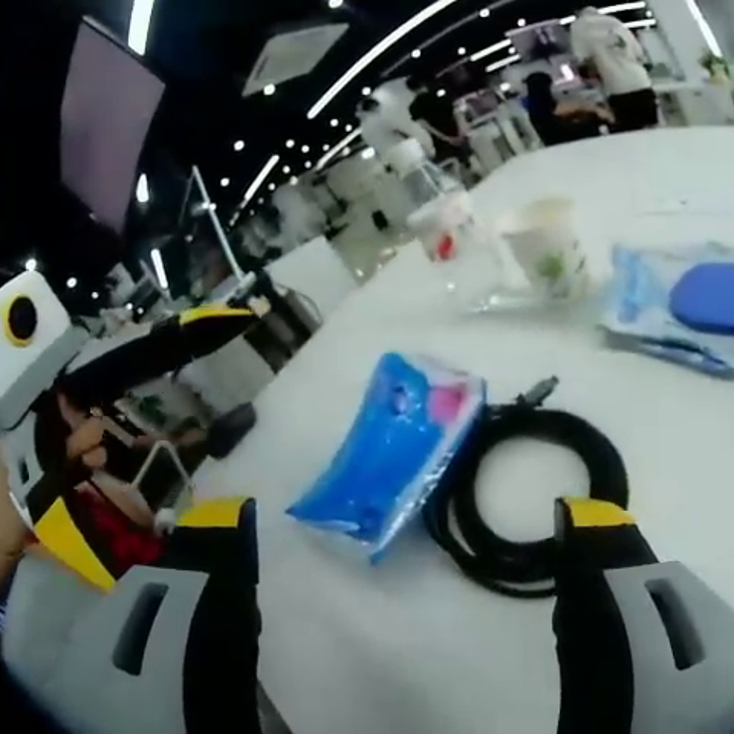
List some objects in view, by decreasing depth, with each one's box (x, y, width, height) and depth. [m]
- paper cup: [407, 193, 73, 68], 0.257 m
- blue tissue pack: [287, 353, 199, 210], 0.206 m
- paper cup: [499, 199, 90, 101], 0.206 m
- black coiled cable: [424, 378, 204, 221], 0.122 m

